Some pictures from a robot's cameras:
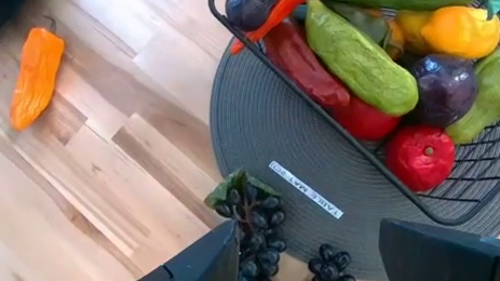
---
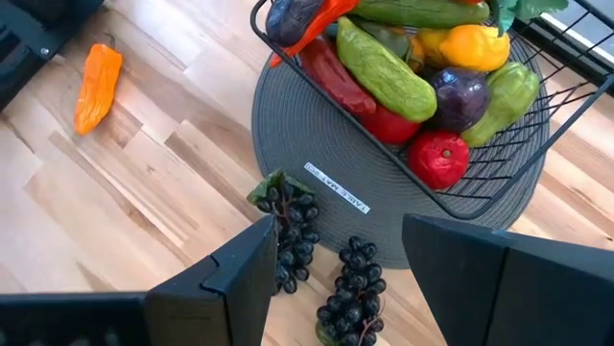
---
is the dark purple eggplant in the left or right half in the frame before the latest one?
right
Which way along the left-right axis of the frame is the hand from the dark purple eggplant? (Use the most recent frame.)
left
